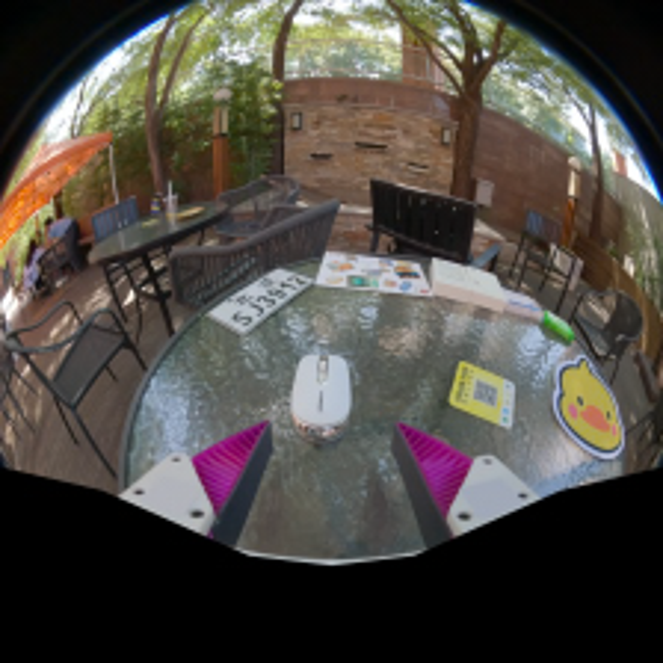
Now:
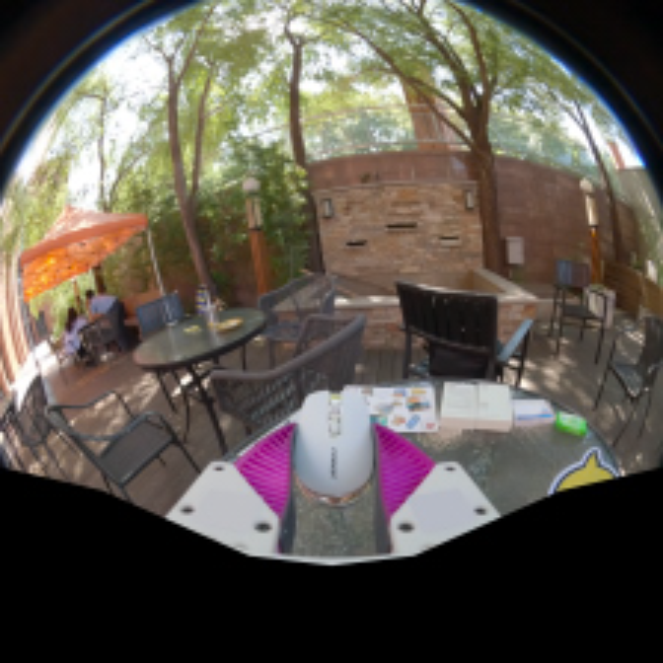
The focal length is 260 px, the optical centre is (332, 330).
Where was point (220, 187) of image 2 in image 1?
[190, 100]
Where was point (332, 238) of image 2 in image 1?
[297, 149]
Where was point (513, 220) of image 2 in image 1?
[488, 166]
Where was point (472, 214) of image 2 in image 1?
[446, 149]
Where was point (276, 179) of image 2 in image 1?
[249, 91]
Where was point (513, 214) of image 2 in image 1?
[489, 160]
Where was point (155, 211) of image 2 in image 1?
[120, 127]
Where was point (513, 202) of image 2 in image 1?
[491, 150]
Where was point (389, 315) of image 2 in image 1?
[349, 223]
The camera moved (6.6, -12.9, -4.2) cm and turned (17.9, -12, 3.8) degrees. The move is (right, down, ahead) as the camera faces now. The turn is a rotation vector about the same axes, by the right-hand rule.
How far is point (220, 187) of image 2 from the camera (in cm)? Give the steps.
Same point in image 1: (190, 100)
Lens distortion: too large to triangulate
Depth ≈ 344.6 cm
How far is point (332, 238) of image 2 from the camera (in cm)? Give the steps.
Same point in image 1: (297, 149)
Lens distortion: too large to triangulate
Depth ≈ 394.0 cm
